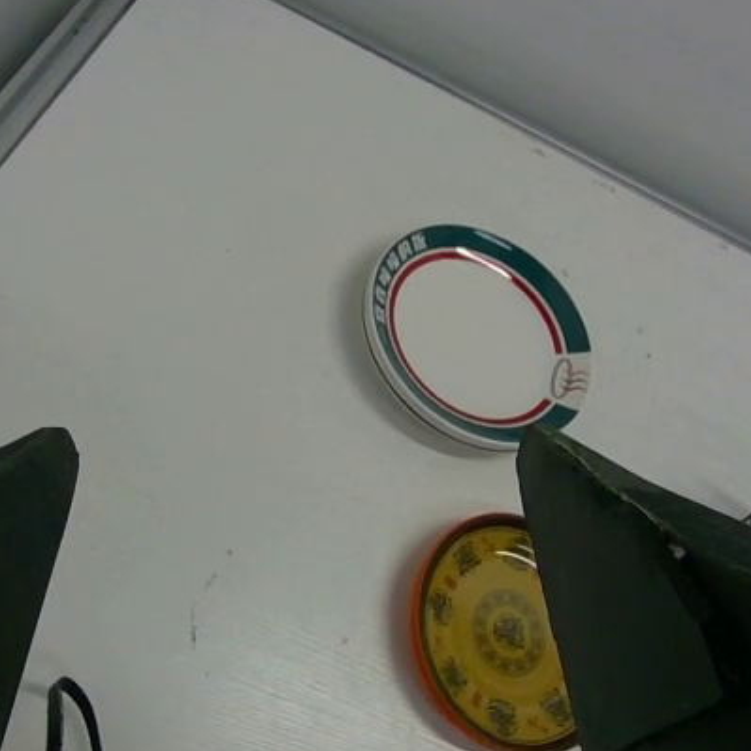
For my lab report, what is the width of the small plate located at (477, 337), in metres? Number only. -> 0.192
